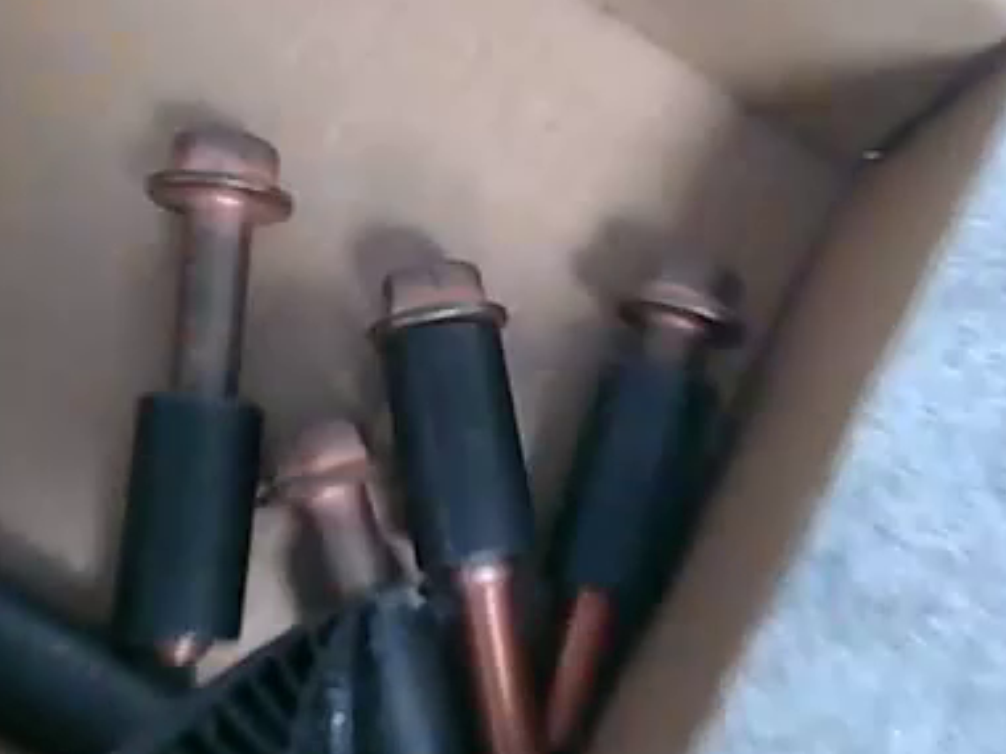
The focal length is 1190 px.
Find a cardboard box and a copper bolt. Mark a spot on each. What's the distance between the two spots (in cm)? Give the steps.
Cardboard box: at (551, 27), depth ≈ 19.5 cm
Copper bolt: at (223, 189), depth ≈ 17.5 cm
Gap in the image plane ≈ 5.8 cm
Depth gap = 19.5 − 17.5 = 2.0 cm
Distance = √(gap in the image plane² + depth gap²) = √(5.8² + 2.0²) = 6.1 cm
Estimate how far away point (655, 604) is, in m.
0.174
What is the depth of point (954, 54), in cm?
15.9
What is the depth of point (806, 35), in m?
0.173
